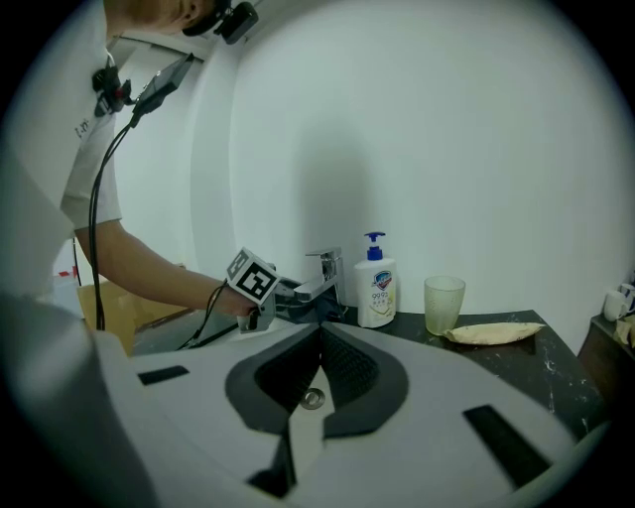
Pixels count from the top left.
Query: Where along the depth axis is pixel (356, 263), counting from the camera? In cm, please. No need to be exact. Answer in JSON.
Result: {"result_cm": 41}
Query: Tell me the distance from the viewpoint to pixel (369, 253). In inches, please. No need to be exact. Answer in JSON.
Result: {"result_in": 12}
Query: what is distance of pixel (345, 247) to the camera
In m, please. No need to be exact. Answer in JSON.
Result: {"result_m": 0.42}
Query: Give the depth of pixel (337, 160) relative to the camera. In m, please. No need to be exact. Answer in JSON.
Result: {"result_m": 0.39}
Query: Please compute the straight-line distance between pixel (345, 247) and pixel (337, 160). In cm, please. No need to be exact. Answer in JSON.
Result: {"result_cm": 25}
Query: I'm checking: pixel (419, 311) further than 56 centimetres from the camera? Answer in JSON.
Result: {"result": false}
